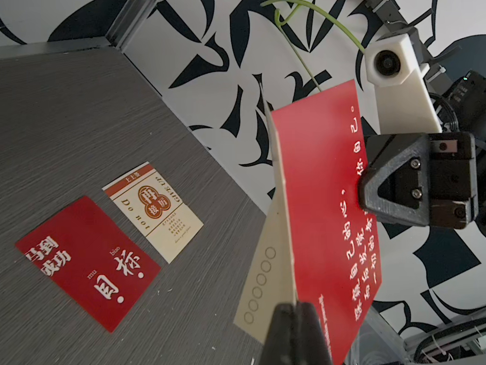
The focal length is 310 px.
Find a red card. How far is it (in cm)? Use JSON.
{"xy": [79, 248], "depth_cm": 38.9}
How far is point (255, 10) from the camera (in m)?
0.64
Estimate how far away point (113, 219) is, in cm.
44.4
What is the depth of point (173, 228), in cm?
51.3
